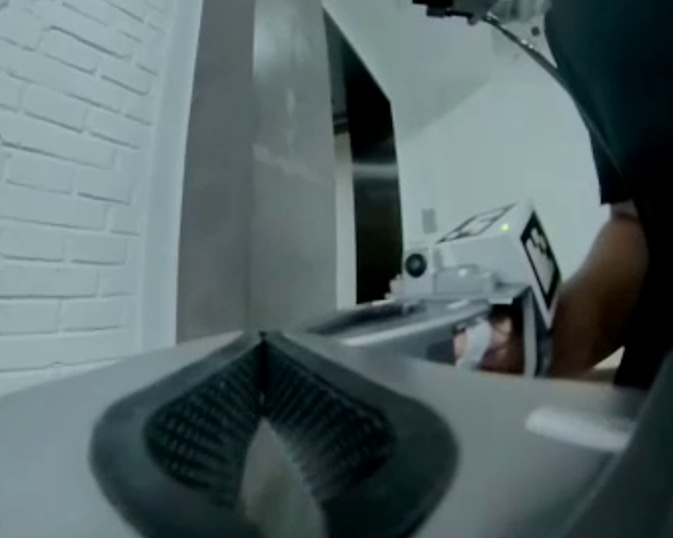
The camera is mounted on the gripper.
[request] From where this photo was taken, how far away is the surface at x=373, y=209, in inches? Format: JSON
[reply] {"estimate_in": 111.5}
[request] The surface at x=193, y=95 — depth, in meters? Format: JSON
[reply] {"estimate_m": 0.567}
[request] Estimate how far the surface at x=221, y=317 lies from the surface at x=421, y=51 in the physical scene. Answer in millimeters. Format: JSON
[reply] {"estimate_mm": 2498}
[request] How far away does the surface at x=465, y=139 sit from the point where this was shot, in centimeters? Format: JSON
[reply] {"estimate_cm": 283.2}
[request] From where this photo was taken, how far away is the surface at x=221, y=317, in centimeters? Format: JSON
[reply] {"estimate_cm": 54.1}
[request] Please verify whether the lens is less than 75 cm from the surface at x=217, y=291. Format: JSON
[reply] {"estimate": true}
